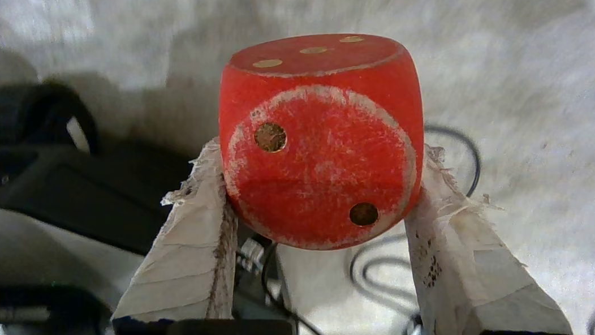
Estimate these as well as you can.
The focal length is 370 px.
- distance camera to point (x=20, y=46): 428 millimetres
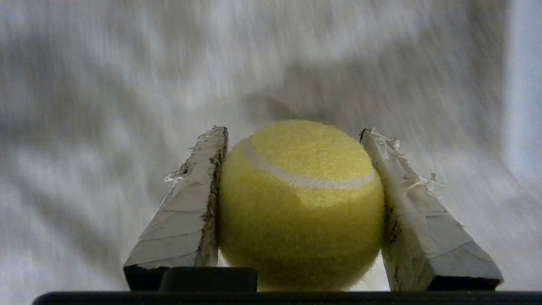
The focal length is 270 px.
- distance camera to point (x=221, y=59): 129 millimetres
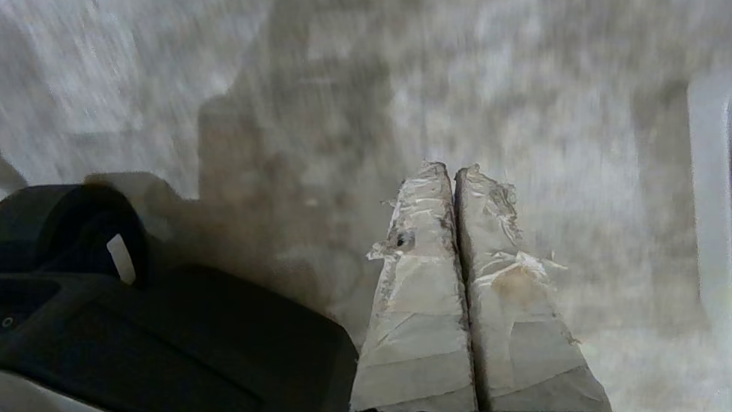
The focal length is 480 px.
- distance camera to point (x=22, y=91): 453 millimetres
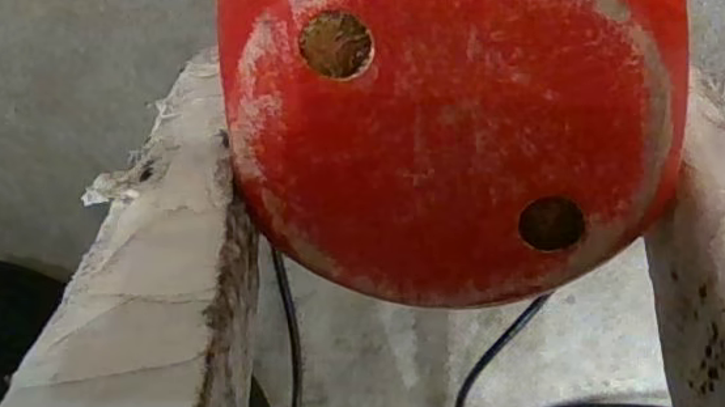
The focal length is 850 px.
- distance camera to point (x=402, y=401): 531 millimetres
